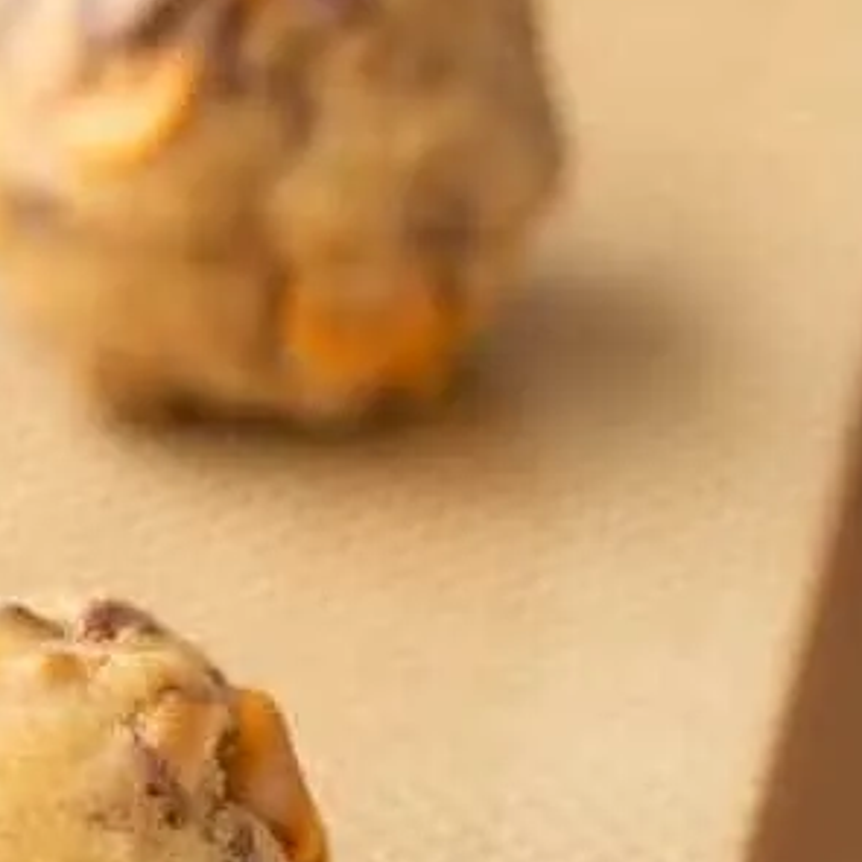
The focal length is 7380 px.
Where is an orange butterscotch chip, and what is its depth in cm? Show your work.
Pixel: (372, 340)
Opposite edges: (279, 328), (460, 346)
Size in the image = √((460 - 279)² + (346 - 328)²) = 182 px
True size ≈ 1.2 cm
Depth = focal length × true size / size in the image = 7380 × 1.2 / 182 = 48.7 cm
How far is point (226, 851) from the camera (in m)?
0.407
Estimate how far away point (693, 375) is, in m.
0.499
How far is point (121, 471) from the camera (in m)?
0.486
